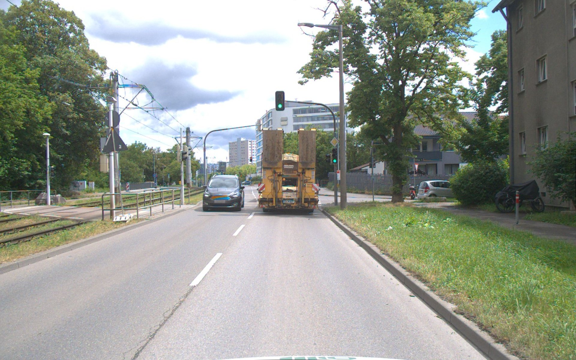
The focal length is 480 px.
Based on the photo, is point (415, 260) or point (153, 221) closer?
point (415, 260)

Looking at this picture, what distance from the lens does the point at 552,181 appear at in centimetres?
1457

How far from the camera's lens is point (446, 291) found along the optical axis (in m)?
6.07

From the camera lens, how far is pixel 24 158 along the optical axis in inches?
1526

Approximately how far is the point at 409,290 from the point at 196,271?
11.5 feet

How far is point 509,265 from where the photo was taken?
6358 mm

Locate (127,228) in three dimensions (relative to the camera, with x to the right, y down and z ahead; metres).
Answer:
(-4.68, 1.39, 13.74)

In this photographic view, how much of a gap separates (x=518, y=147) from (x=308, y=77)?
1042 centimetres

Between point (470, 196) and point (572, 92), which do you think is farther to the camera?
point (470, 196)

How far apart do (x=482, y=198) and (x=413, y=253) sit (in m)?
15.3

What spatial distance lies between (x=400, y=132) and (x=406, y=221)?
12591 mm

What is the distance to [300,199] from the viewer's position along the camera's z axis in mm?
20155

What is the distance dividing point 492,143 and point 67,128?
3626 centimetres

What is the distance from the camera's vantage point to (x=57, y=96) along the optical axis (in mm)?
40682

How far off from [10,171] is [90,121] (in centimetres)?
1139

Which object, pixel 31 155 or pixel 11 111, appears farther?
pixel 31 155

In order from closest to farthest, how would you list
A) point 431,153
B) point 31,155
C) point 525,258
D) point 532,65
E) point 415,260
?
point 525,258
point 415,260
point 532,65
point 31,155
point 431,153

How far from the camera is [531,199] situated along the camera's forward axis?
19.1 meters

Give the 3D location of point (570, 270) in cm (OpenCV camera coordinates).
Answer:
(381, 123, 665)

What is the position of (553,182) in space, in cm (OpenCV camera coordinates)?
(783, 17, 1458)

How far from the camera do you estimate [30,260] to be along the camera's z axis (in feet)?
28.0

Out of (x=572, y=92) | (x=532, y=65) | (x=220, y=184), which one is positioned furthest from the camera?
(x=220, y=184)

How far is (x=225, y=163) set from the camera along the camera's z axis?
73586 mm
